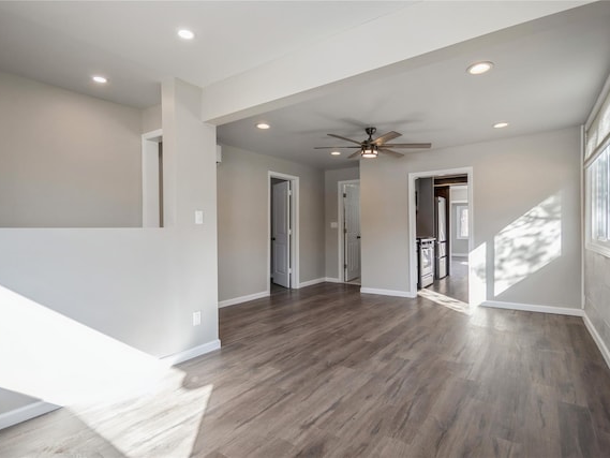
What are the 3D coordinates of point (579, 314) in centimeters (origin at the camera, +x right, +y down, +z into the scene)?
(353, 110, 418)

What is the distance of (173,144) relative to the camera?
2.91 metres

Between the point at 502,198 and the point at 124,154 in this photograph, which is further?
the point at 502,198

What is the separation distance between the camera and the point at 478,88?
296 cm

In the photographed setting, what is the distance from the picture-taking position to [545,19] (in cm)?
161

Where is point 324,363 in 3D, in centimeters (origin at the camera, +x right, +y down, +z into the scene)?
(17, 117, 287)

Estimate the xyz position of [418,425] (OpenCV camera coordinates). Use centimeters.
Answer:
(68, 118, 197)

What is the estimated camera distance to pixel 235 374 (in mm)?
2665

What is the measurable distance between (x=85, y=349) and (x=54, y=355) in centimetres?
18

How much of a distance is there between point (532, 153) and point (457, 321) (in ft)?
8.29

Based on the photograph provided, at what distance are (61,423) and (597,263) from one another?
4.60m

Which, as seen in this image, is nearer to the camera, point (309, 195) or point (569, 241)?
point (569, 241)

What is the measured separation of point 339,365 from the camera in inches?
111

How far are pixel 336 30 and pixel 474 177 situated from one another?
11.8ft

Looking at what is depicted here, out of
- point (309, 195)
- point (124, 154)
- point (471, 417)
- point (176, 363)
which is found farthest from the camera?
point (309, 195)

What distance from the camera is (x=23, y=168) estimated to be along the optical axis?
2.94m

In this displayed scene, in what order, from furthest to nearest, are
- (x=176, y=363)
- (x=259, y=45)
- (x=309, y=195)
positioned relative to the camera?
1. (x=309, y=195)
2. (x=176, y=363)
3. (x=259, y=45)

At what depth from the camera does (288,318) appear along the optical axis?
4343mm

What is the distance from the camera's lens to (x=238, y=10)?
80.2 inches

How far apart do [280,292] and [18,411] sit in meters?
4.26

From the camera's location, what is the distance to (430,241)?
659 centimetres

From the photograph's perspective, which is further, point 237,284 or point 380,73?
point 237,284

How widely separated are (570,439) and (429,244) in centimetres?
490
